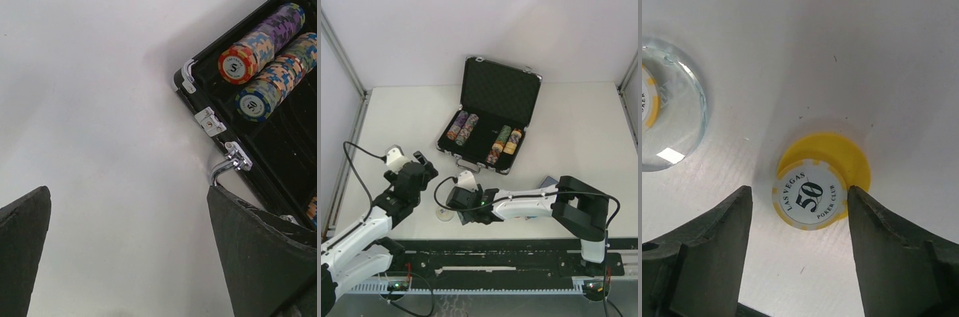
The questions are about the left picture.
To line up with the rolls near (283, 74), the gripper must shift right.
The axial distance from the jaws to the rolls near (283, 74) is 178 millimetres.
